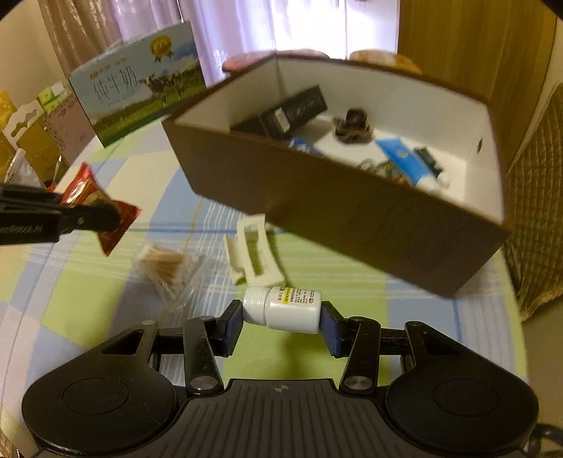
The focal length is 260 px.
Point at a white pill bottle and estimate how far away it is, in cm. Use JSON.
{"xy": [284, 309], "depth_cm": 13.5}
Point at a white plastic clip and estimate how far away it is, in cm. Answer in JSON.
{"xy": [241, 267], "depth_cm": 24.9}
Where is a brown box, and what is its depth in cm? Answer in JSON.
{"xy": [431, 240], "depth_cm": 17.9}
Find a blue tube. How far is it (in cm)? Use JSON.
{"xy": [413, 167], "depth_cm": 29.9}
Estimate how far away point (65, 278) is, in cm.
29.3
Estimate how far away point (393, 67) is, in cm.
28.1
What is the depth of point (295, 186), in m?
0.220
